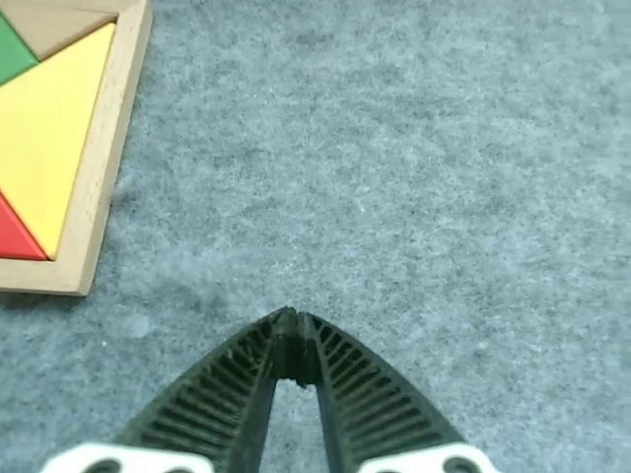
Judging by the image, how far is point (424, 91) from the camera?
182 mm

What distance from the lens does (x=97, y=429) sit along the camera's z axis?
0.453 ft

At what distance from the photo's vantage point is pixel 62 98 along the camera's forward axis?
0.533 ft

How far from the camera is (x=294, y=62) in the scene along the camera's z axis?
7.18 inches

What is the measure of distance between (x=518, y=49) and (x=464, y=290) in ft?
0.358

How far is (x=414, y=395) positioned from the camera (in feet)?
0.301

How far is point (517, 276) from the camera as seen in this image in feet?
0.522

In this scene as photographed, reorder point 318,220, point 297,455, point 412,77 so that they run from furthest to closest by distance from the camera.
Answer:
1. point 412,77
2. point 318,220
3. point 297,455

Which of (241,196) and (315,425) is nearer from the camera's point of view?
(315,425)

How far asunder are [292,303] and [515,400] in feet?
0.263

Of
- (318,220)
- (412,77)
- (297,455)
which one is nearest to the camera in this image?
(297,455)

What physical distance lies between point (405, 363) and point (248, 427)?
7.4cm

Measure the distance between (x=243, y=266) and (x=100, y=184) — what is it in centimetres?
5.6

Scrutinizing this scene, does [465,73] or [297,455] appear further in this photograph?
[465,73]

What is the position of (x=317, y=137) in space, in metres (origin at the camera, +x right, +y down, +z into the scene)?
(-0.004, -0.039, 0.173)

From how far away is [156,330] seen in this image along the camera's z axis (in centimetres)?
14.8

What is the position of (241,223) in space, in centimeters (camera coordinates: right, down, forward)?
(-3.1, -0.5, 16.0)

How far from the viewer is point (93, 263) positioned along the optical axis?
150 millimetres

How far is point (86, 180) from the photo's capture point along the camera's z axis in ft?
0.505

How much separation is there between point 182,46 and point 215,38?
0.014m

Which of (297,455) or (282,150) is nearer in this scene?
(297,455)

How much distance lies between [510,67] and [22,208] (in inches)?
7.59

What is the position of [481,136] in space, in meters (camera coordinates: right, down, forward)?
(0.061, -0.040, 0.176)
